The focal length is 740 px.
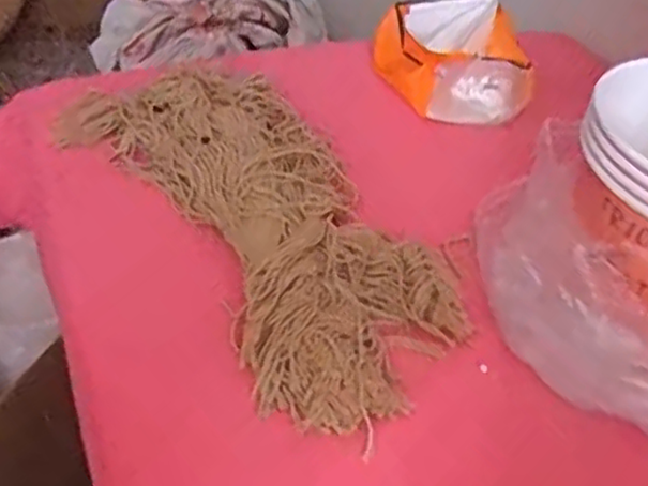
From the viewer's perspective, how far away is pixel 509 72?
0.688 metres

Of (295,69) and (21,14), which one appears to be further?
(21,14)

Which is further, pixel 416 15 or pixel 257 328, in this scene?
pixel 416 15

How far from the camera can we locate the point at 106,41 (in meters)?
1.345

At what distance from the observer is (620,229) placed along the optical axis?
396 mm

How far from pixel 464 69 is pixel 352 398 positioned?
0.384 meters

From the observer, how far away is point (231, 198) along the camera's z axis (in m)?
0.523

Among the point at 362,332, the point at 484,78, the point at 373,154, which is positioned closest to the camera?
the point at 362,332

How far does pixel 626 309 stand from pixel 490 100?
33.7 centimetres

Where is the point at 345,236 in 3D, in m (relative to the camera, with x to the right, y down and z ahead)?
(0.014, -0.005, 0.499)

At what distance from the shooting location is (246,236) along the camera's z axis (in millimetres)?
502

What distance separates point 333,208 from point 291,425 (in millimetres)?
164

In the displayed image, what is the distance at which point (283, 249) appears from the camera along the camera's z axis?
1.569ft

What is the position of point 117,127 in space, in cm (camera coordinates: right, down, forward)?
(-16.5, -9.2, 60.4)

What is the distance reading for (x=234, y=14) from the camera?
47.78 inches

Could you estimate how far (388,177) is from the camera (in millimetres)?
889

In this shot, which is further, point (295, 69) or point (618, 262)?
point (295, 69)

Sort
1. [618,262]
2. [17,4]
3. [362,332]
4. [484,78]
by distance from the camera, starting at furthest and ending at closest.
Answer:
[17,4]
[484,78]
[362,332]
[618,262]

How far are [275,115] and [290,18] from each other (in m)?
0.646

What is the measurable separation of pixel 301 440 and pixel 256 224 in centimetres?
15.6

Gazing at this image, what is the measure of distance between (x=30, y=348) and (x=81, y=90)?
357 mm

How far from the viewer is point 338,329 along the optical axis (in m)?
0.446

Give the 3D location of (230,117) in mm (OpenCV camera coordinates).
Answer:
(-71, -96, 572)
